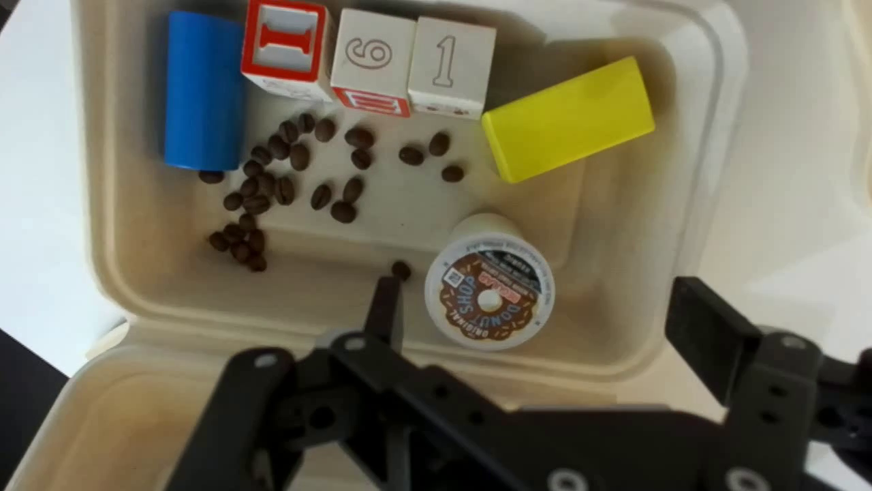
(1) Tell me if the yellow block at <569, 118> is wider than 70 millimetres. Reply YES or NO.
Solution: NO.
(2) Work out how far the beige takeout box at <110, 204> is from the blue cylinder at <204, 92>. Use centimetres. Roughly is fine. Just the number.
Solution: 6
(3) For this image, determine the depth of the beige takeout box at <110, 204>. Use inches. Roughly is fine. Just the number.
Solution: 8
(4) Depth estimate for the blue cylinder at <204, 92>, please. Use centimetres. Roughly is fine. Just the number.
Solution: 20
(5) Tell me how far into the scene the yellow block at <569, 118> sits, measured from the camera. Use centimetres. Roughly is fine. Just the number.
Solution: 19
